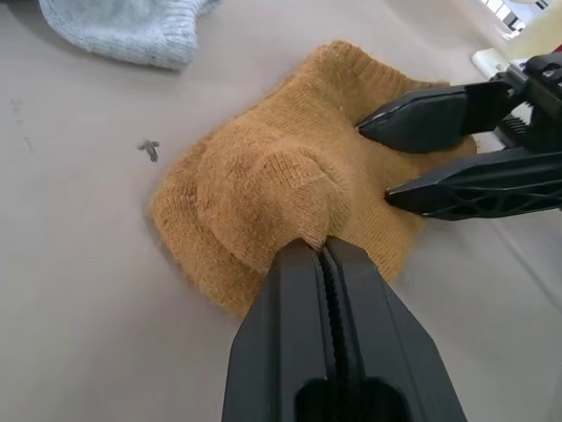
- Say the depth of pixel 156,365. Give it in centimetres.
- 9.6cm
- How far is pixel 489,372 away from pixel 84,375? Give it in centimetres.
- 13.7cm
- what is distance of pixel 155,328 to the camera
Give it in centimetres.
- 10.0cm
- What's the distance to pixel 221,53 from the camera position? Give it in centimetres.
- 18.3cm
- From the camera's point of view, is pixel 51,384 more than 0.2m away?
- No
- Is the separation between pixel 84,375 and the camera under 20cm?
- Yes
